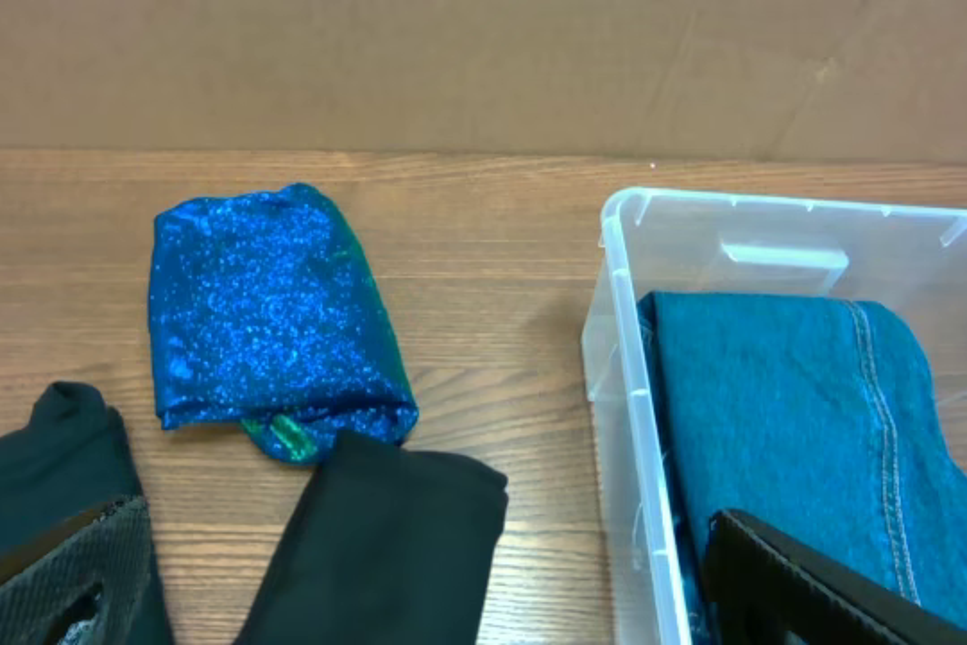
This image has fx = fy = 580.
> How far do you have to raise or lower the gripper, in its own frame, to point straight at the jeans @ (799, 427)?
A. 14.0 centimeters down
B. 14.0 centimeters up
A
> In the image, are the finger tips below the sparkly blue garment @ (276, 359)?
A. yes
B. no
A
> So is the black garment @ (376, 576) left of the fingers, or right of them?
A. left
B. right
A
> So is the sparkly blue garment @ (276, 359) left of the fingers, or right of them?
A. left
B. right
A
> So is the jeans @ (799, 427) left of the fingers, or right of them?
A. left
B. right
B
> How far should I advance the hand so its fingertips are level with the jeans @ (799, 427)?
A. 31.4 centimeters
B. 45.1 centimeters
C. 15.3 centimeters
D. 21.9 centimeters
D
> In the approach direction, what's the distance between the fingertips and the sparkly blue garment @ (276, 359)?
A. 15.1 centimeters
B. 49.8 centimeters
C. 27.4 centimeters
C
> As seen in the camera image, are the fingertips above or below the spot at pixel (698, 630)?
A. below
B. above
B
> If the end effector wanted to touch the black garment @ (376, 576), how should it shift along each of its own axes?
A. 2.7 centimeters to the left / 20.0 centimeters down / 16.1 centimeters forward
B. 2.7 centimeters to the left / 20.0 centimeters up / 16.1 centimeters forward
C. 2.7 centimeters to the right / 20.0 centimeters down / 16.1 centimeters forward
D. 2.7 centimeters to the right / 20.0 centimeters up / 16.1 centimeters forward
A
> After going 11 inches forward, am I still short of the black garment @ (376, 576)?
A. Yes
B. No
B
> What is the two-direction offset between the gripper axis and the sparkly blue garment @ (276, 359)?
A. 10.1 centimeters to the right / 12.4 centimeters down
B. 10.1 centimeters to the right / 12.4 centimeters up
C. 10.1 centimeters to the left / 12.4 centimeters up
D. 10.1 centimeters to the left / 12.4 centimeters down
D
